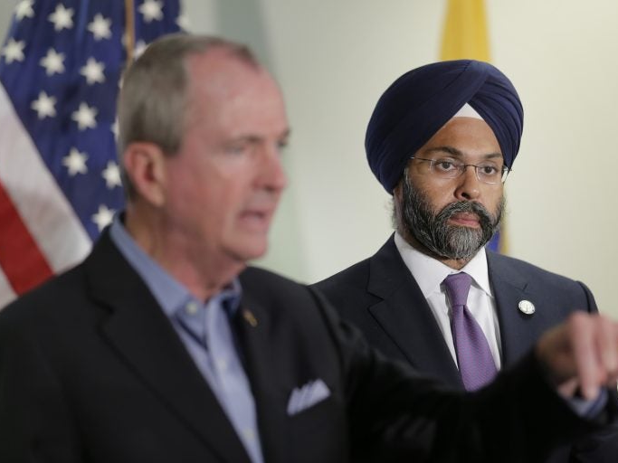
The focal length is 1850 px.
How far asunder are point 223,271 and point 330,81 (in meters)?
5.06

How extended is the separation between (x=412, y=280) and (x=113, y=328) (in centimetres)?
195

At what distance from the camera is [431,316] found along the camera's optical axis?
13.0 ft

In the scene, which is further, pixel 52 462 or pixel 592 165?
pixel 592 165

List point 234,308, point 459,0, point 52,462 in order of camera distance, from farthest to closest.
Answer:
point 459,0 → point 234,308 → point 52,462

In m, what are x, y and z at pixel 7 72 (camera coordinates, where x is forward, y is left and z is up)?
(5.37, 0.88, 0.46)

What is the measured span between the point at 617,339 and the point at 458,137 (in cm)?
216

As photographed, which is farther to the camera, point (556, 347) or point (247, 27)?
point (247, 27)

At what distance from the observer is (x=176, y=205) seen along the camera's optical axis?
7.28 ft

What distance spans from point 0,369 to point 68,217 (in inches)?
129

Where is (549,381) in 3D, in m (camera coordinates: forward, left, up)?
(2.26, -0.29, -0.18)

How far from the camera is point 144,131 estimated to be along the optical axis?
7.27 feet

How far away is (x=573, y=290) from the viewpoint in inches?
164

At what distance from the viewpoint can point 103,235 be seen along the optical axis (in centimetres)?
241

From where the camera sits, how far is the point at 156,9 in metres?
5.75

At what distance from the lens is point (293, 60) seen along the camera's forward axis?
729cm

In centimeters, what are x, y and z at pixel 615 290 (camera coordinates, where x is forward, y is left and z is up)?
(696, -116, -22)

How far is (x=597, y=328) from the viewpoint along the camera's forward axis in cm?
206

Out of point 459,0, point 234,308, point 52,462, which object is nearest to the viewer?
point 52,462

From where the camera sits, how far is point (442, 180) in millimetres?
4175

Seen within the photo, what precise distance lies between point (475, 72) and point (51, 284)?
2131mm

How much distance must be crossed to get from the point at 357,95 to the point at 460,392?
4.80 m

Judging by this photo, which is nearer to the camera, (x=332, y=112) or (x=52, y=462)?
(x=52, y=462)
